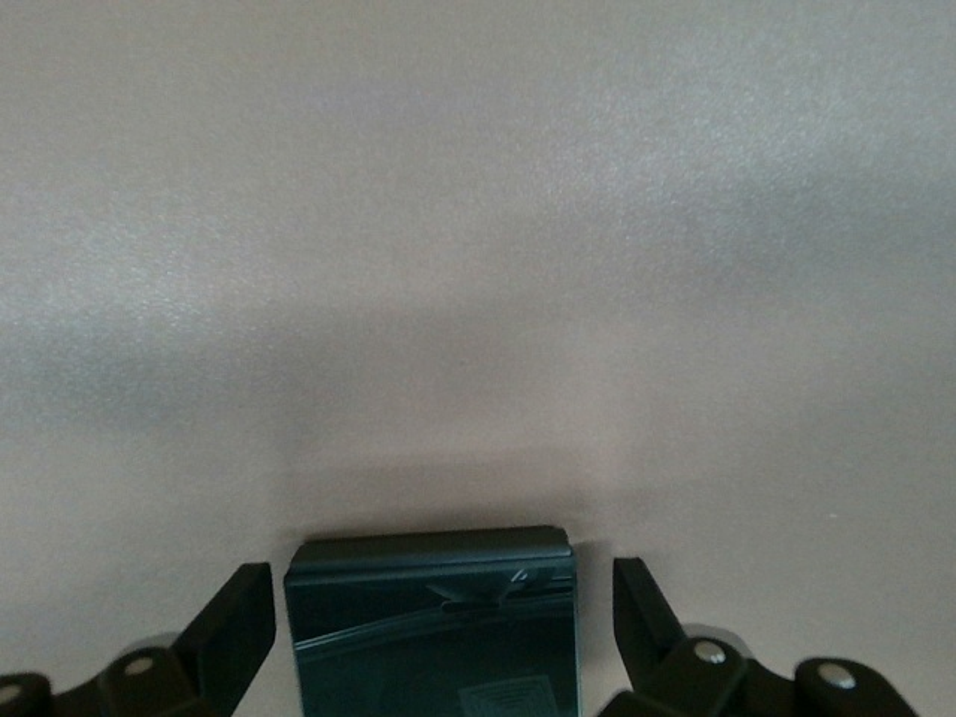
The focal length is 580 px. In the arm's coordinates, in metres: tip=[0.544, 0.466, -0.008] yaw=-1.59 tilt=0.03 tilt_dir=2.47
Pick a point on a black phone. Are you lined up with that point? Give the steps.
Black phone: pixel (430, 622)
Spot straight below the gripper: (443, 571)
Offset right in the picture ≈ -0.002 m
Offset up in the picture ≈ 0.000 m
Picture right, in the arm's axes = (cos(yaw), sin(yaw)) = (cos(-1.59), sin(-1.59)) = (-0.019, -1.000)
Picture up, in the arm's axes = (-sin(yaw), cos(yaw)) = (1.000, -0.019)
Move = offset right × picture right + offset up × picture up = -0.002 × (-0.019, -1.000) + 0.000 × (1.000, -0.019) = (0.000, 0.002) m
Goal = tip + move = (0.544, 0.466) + (0.000, 0.002) = (0.544, 0.468) m
Distance to move = √(0.000² + 0.002²) = 0.002 m
Lined up (within 0.02 m)? 0.002 < 0.02, so yes
